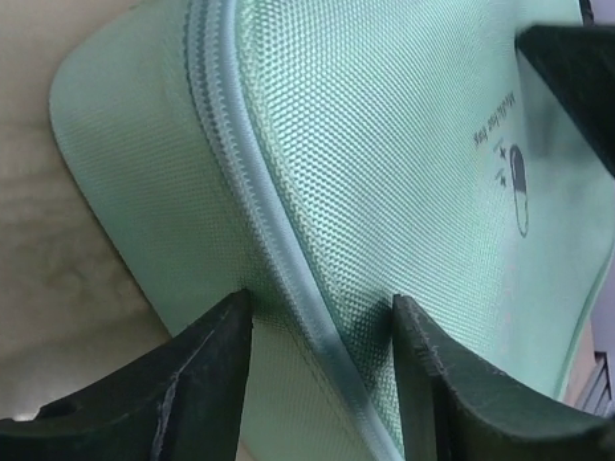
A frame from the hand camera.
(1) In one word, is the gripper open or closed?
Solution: Open
(2) What's nearer the camera in this picture, point (495,153) or the kit at (381,98)?
Solution: kit at (381,98)
(3) what is distance between point (90,260) and the kit at (381,98)
In inches, please. Roughly is fine.
Solution: 4
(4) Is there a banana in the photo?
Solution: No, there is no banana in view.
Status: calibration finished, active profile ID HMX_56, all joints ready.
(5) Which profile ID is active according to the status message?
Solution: Profile ID HMX_56
(6) How much more depth does point (90,260) have than point (284,282)? In inches, please. Roughly is fine.
Solution: 2
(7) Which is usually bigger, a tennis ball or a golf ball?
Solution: A tennis ball is bigger than a golf ball.
(8) i need the depth for point (392,362)
In inches, please. Roughly is fine.
Solution: 5
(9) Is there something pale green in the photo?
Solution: Yes, a large pale green item is in view.
